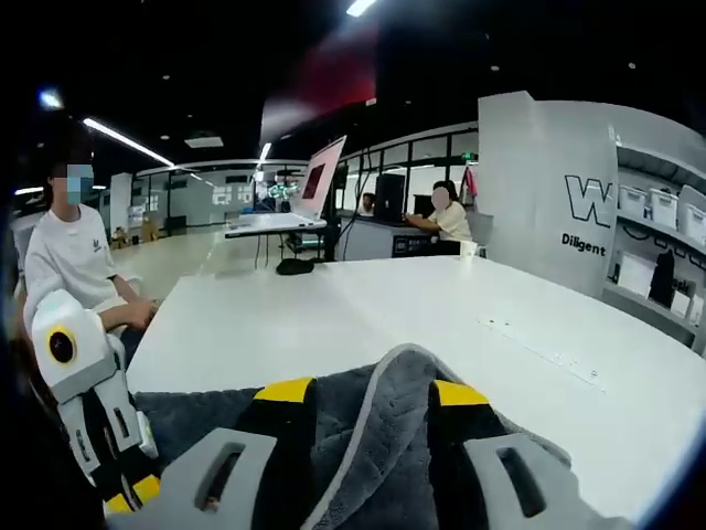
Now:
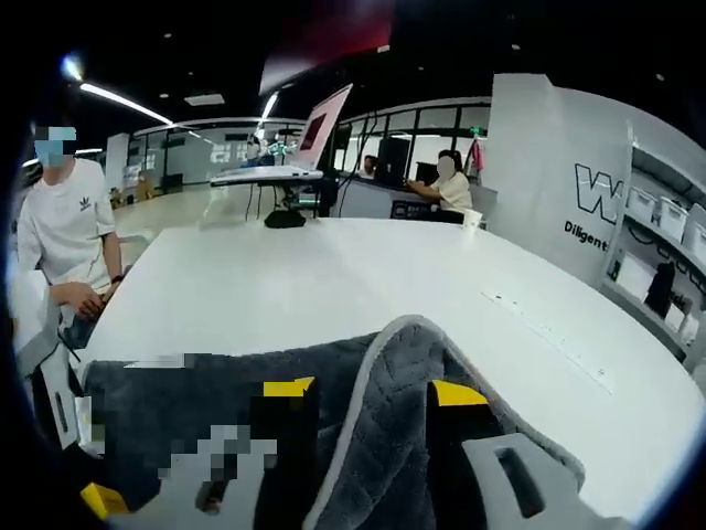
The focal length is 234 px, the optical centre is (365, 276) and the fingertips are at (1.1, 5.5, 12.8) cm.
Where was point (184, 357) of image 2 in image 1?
[225, 391]
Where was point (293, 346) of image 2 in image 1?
[316, 376]
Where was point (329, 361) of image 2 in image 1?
[346, 385]
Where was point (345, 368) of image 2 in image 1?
[359, 389]
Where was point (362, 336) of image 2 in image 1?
[370, 364]
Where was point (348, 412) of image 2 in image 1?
[359, 416]
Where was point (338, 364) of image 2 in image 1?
[353, 387]
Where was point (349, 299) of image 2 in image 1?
[356, 337]
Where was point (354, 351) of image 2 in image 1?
[365, 376]
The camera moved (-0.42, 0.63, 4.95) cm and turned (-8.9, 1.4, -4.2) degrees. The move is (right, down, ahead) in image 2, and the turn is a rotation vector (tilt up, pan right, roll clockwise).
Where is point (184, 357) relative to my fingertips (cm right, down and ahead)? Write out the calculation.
In image 1: (225, 391)
Lens distortion: too large to triangulate
Depth by eye: about 14.5 cm
Right of the camera: about -15.3 cm
Down from the camera: about 6.8 cm
Offset = (right, down, depth) - fingertips = (-15.3, 6.8, 14.5) - (1.1, 5.5, 12.8) = (-16.4, 1.3, 1.7) cm
Would closing now pinch that exact spot? no
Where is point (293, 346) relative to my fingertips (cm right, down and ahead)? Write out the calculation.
In image 1: (316, 376)
Lens distortion: too large to triangulate
Depth by eye: about 20.1 cm
Right of the camera: about -6.6 cm
Down from the camera: about 6.4 cm
Offset = (right, down, depth) - fingertips = (-6.6, 6.4, 20.1) - (1.1, 5.5, 12.8) = (-7.7, 0.9, 7.3) cm
Would closing now pinch that exact spot? no
